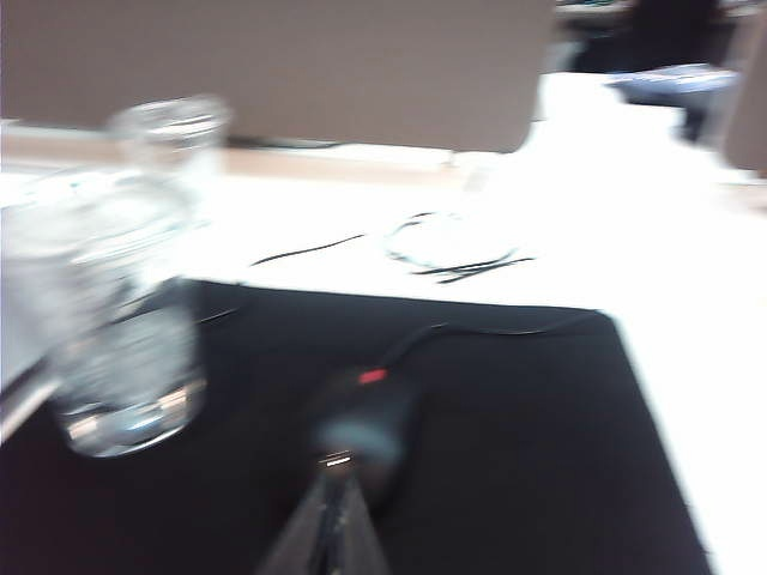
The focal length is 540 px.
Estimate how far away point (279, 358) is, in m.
0.360
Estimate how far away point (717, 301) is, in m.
0.438
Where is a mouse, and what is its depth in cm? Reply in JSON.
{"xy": [366, 410], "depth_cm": 28.0}
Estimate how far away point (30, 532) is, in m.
0.249
